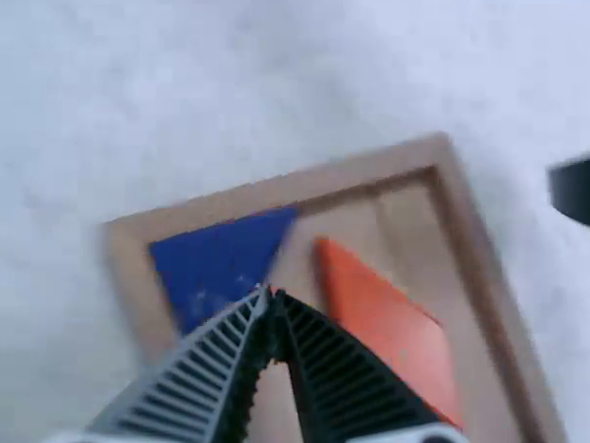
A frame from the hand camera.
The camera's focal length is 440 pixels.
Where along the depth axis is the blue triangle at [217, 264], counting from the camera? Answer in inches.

Around 6.0 inches.

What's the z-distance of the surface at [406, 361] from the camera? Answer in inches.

Depth: 6.3 inches.

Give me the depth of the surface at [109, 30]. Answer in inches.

I'd say 6.2 inches.

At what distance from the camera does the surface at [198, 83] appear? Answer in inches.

It's roughly 6.3 inches from the lens.

